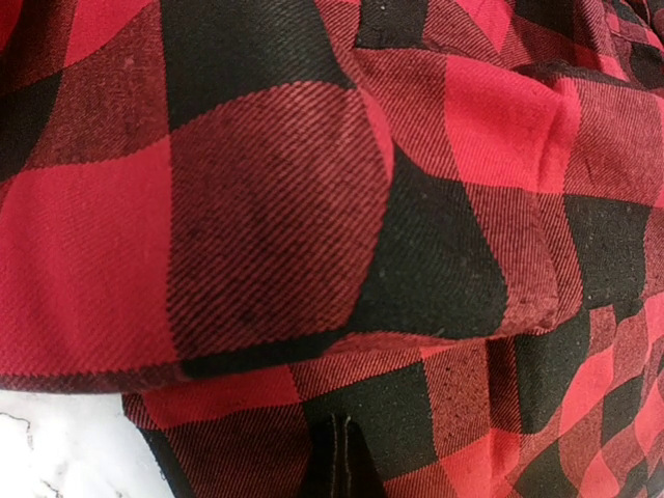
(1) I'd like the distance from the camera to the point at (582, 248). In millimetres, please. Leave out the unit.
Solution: 84
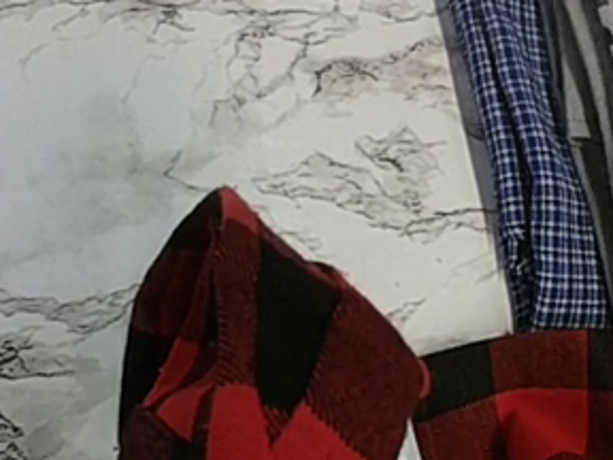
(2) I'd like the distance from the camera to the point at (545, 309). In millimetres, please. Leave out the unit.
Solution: 246
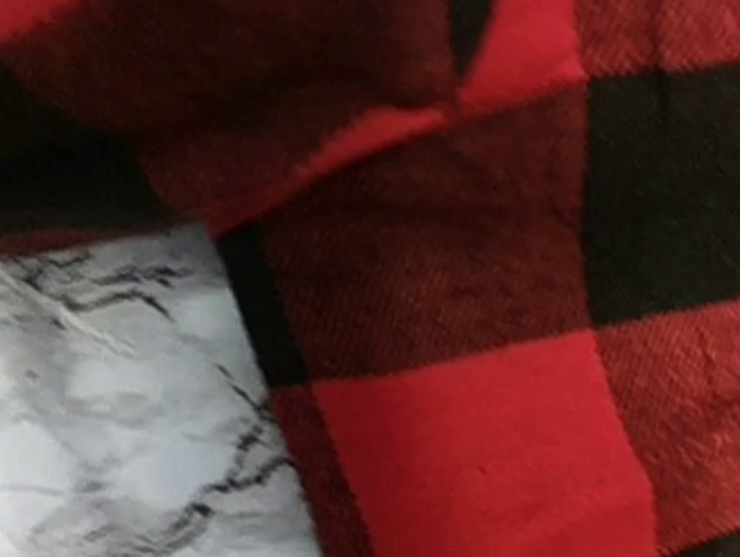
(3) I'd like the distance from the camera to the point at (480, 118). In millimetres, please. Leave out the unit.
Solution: 79
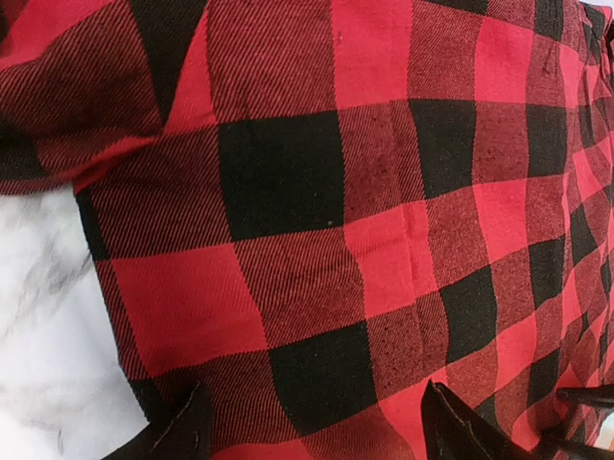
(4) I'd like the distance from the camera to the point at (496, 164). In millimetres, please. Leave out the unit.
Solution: 138
